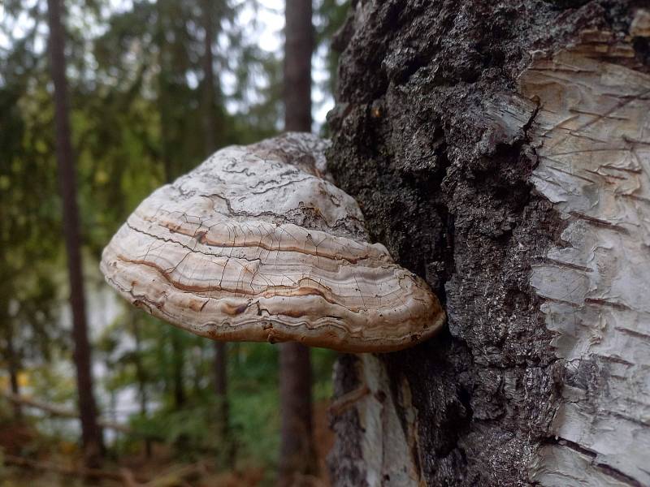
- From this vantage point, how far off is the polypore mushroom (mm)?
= 306
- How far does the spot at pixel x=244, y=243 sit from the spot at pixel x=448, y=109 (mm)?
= 128
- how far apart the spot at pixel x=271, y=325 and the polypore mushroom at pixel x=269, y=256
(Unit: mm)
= 38
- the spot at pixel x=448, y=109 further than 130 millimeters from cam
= Yes.
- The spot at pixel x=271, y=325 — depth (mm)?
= 287
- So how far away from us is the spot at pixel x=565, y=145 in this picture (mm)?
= 285
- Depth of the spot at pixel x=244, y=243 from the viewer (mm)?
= 310
